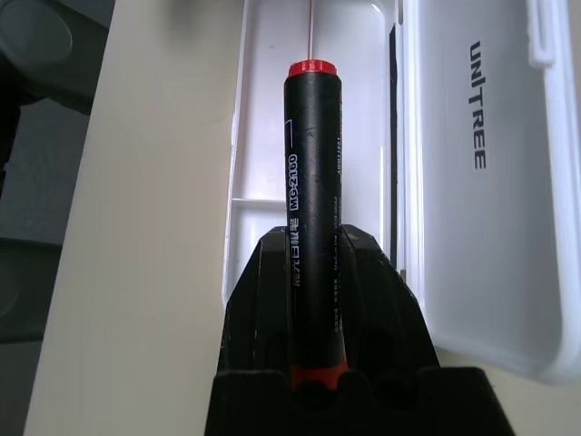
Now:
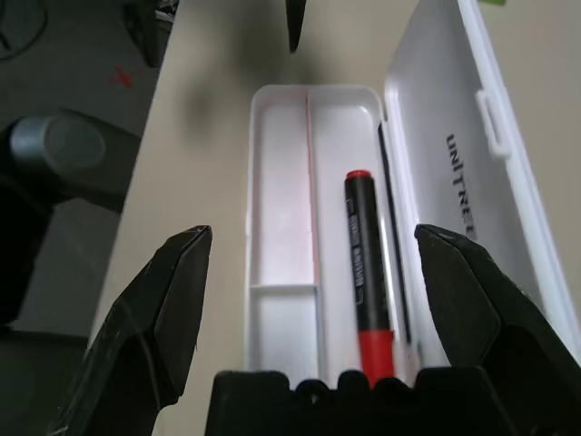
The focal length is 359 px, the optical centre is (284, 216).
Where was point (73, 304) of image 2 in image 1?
[57, 213]
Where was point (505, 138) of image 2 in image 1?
[550, 41]
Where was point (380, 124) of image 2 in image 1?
[394, 28]
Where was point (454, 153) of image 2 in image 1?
[476, 64]
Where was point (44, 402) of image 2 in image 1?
[26, 305]
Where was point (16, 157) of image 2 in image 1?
out of view
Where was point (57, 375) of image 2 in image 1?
[37, 280]
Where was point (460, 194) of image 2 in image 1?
[475, 115]
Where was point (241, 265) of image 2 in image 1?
[224, 179]
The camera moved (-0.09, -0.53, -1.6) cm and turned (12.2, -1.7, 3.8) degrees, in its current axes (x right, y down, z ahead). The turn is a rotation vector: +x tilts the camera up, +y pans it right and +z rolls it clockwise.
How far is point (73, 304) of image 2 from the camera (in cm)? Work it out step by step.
In image 1: (57, 213)
Lens distortion: small
With the camera's turn undone = (57, 213) rotated by (-12.2, 1.7, -3.8) degrees = (69, 305)
Disparity in x = 69 - 73 = -4 px, too small to triangulate
Depth ~ 85.8 cm
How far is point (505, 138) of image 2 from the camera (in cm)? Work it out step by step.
In image 1: (550, 41)
Lens distortion: small
With the camera's turn undone = (550, 41) rotated by (-12.2, 1.7, -3.8) degrees = (535, 109)
Disparity in x = 535 - 505 = 30 px
Pixels from centre = 535 - 284 = 251 px
Depth = (focal length * move right - pixels from centre * move ahead) / disparity = (359 * (-0.09) - 251 * (-1.6)) / 30 = (-32.31 - (-401.6)) / 30 = 369.29 / 30 = 12.3 cm
